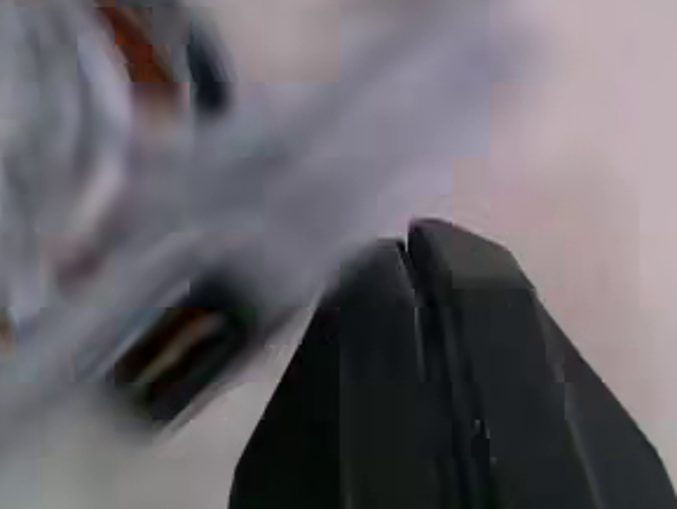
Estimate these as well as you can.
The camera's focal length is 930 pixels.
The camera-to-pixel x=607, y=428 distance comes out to 2.7 inches.
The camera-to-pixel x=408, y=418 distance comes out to 2.6 inches.
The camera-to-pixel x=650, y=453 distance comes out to 2.7 inches.
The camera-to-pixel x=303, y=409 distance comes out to 2.7 inches.
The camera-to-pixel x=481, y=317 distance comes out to 2.8 inches.
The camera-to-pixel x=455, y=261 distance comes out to 3.1 inches.
